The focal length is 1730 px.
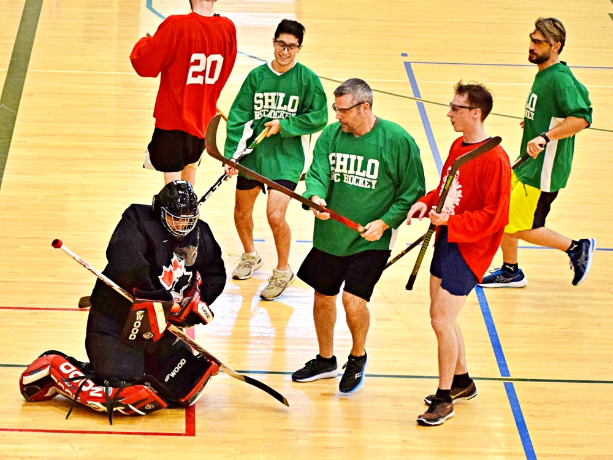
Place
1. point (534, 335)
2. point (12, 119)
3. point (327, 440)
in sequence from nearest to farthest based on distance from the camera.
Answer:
1. point (327, 440)
2. point (534, 335)
3. point (12, 119)

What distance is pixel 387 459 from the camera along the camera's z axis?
9.65m

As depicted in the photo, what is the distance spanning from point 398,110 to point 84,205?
534 centimetres

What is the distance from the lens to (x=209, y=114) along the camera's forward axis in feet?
43.1

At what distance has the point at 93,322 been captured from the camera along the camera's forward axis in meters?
9.86

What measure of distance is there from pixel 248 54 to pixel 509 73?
10.6 ft

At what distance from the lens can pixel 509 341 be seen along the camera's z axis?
471 inches

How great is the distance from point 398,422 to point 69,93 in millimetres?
9388

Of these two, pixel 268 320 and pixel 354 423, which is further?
pixel 268 320

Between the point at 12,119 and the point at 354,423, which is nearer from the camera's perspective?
the point at 354,423

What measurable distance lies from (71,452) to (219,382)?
1.69 m

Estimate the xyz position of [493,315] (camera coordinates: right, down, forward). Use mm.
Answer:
(1363, 622, 12602)

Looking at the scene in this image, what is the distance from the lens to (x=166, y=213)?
31.7 feet

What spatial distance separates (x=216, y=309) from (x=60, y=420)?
2.78m

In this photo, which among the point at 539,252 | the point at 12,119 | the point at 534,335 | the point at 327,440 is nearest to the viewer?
the point at 327,440

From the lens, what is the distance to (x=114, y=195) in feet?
49.5

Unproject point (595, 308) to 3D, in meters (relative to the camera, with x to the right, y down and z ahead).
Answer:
(2.15, 0.59, 12.89)

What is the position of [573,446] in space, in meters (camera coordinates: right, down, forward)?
(1.54, 1.25, 10.01)

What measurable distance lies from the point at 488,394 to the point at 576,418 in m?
0.65

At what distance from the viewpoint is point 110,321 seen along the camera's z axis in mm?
9898

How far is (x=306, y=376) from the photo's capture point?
1097 centimetres

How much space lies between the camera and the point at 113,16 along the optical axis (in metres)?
23.4
